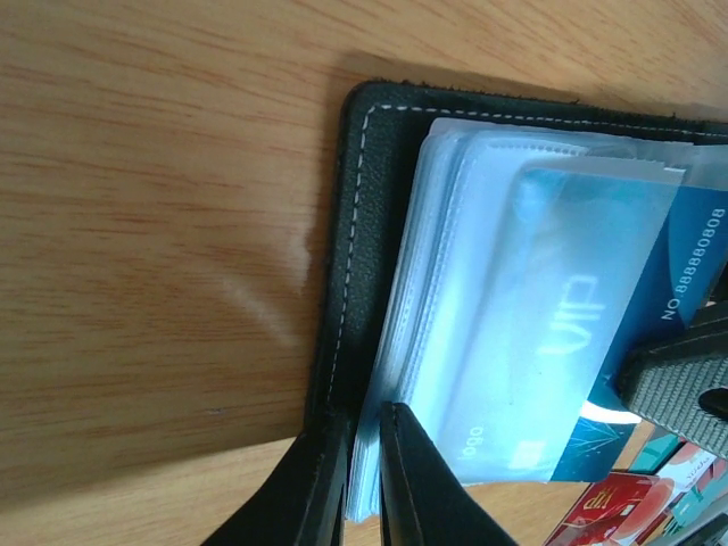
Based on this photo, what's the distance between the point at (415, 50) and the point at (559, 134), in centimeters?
3.2cm.
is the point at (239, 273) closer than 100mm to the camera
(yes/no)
Yes.
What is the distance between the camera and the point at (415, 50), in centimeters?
7.0cm.
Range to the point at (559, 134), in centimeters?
8.2cm.
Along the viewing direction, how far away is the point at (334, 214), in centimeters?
7.5cm.
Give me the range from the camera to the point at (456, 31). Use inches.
2.8in.
